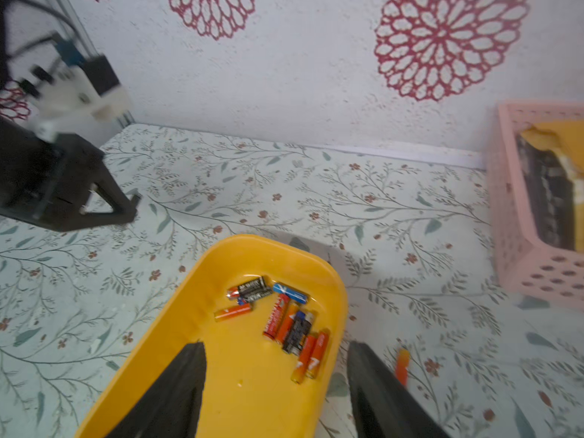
From the lens, pixel <306, 75> is about 0.45 m away.
Out of pixel <133, 257> and pixel <158, 46>, closest to the camera is pixel <133, 257>.
The picture puts pixel <155, 321> at a depth of 0.23 m.
